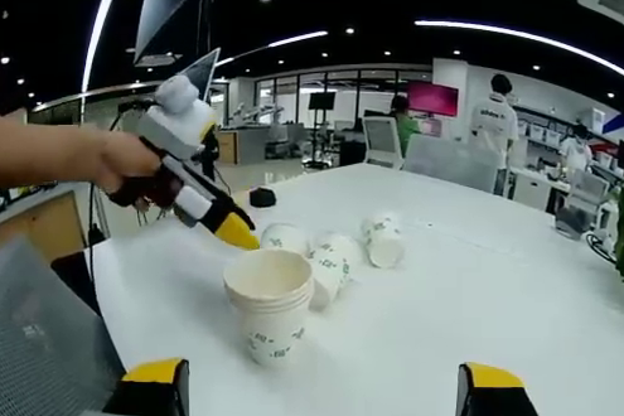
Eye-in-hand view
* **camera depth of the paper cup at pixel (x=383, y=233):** 39.2 centimeters
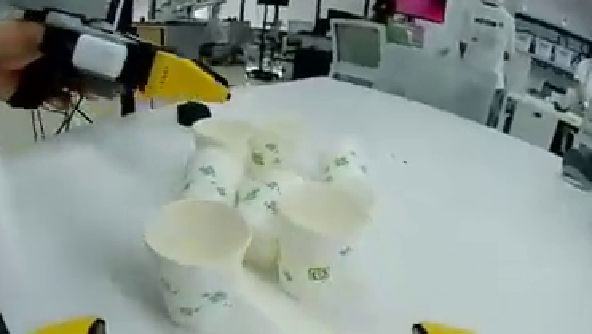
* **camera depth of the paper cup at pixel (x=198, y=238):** 21.5 centimeters
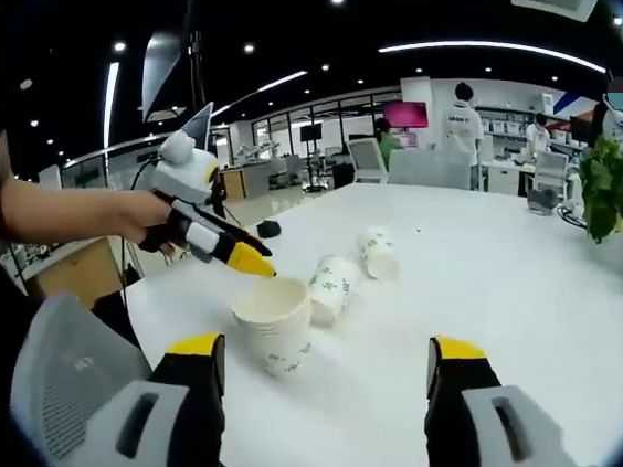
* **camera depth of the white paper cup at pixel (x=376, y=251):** 38.3 centimeters
